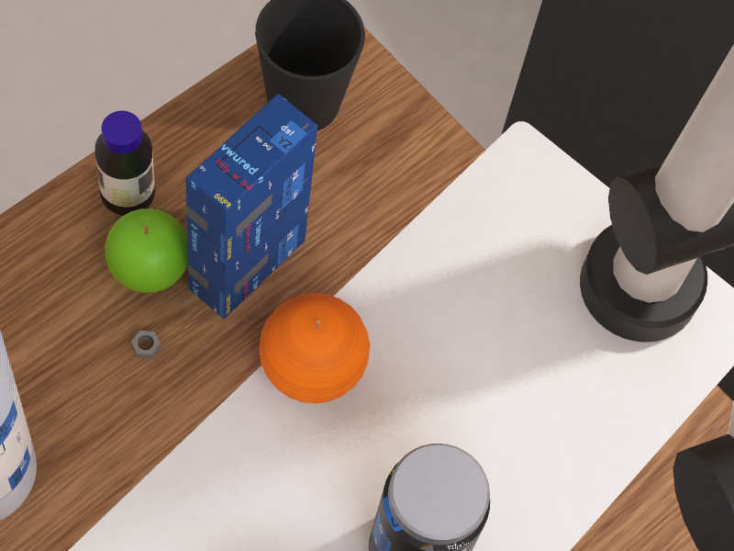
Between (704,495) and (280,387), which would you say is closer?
(704,495)

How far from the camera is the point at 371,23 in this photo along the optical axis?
236.1cm

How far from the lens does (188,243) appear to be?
1.240 metres

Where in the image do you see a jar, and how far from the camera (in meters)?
(432,502), 1.108 meters

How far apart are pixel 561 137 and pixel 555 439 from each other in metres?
0.783

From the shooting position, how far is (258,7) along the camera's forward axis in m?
2.357

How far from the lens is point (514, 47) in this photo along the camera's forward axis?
236.4 cm

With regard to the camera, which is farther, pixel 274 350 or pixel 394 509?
pixel 274 350

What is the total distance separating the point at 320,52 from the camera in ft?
4.531

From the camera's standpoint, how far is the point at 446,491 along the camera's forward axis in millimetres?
1112

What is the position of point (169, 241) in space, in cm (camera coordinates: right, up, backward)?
(-15.0, 2.6, -126.9)

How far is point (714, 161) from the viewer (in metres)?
1.099

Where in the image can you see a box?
(250, 205)

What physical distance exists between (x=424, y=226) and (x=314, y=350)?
0.608 ft

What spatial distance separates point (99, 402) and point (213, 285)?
12.4 centimetres

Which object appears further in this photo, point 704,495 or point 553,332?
point 553,332

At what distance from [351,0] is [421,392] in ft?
3.891

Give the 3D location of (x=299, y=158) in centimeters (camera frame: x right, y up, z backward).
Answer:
(-4.8, 8.3, -119.4)

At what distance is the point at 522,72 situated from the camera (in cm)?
198.9
